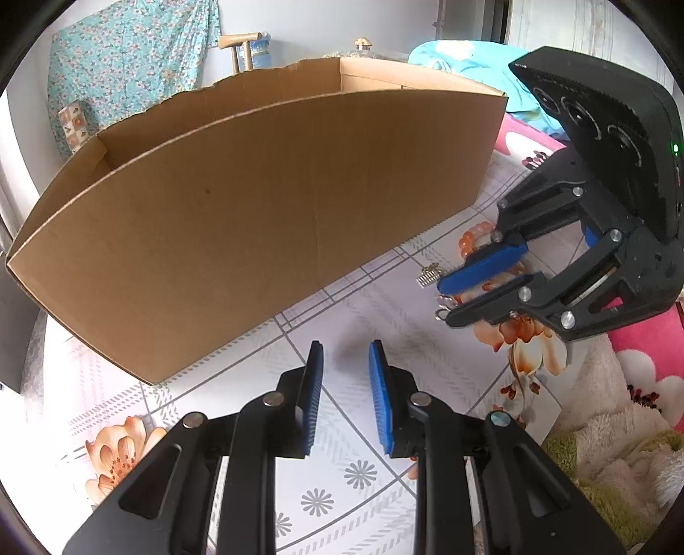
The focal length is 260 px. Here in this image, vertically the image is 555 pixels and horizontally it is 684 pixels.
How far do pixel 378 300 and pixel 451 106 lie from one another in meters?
0.120

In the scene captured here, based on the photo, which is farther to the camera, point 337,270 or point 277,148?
point 337,270

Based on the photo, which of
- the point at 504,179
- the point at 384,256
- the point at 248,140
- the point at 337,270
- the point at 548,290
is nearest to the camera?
the point at 248,140

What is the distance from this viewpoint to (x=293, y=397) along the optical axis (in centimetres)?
8.0

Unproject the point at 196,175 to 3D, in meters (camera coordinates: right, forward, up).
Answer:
(-0.044, 0.064, 0.033)

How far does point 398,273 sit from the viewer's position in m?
0.168

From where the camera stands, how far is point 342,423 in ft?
0.376

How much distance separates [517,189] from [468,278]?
0.226ft

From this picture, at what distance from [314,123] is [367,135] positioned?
0.027m

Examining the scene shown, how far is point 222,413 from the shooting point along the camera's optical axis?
0.115m

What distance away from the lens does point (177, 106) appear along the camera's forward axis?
0.170 m

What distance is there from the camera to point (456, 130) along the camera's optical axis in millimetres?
123

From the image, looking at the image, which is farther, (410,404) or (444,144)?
(444,144)

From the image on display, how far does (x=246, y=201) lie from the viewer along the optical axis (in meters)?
0.084

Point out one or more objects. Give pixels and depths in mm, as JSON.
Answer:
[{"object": "box", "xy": [265, 222], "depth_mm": 97}, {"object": "small comb clip", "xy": [430, 273], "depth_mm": 168}, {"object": "floral tablecloth", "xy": [376, 308], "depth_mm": 153}]

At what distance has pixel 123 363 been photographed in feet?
0.299

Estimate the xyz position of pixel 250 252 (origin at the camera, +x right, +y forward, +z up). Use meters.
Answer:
(-0.038, 0.103, 0.015)

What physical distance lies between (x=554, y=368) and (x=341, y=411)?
0.138 m
